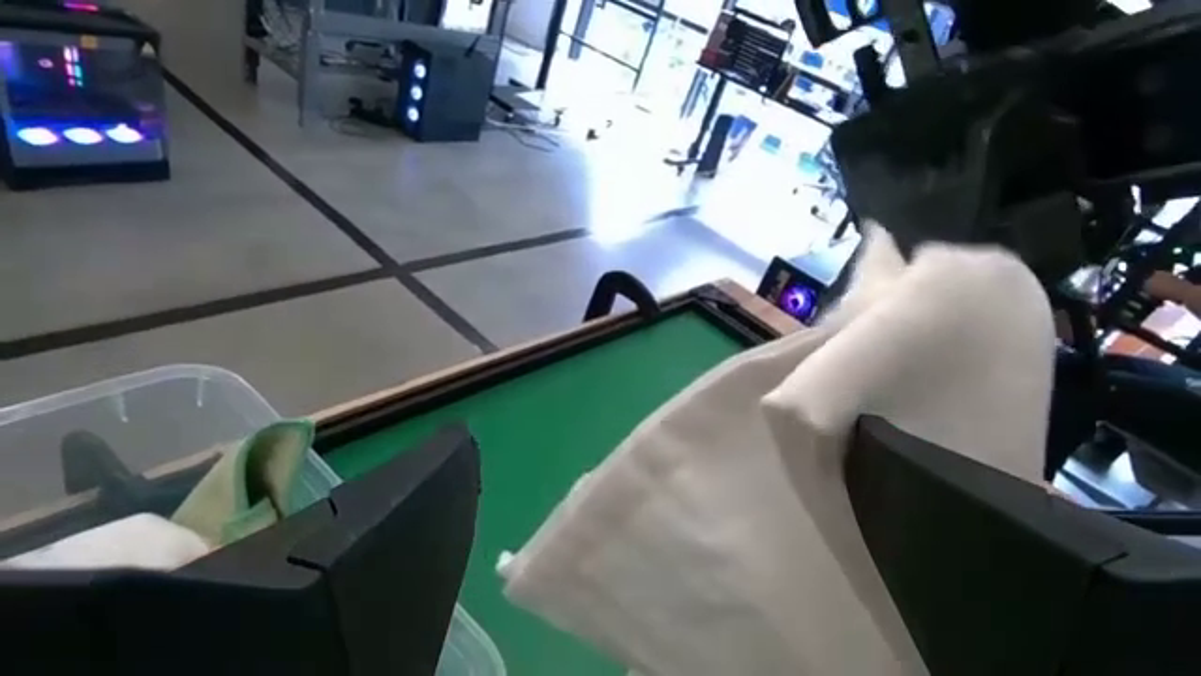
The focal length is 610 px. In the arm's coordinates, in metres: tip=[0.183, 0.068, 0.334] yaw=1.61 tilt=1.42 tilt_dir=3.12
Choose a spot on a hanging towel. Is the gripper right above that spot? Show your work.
Hanging towel: pixel (753, 468)
Spot straight below the gripper: (622, 521)
Gap right in the picture ~ 0.020 m
Gap up in the picture ~ 0.005 m
Picture right, in the arm's axes = (cos(yaw), sin(yaw)) = (cos(1.61), sin(1.61)) = (-0.039, 0.999)
Picture up, in the arm's axes = (-sin(yaw), cos(yaw)) = (-0.999, -0.039)
Move = gap right * picture right + gap up * picture up = 0.020 * (-0.039, 0.999) + 0.005 * (-0.999, -0.039) = (-0.006, 0.020) m
Target = tip + move = (0.183, 0.068) + (-0.006, 0.020) = (0.177, 0.088) m
Distance to move = sqrt((-0.006)**2 + 0.020**2) = 0.021 m
Lined up (within 0.02 m)? 0.021 >= 0.02, so no
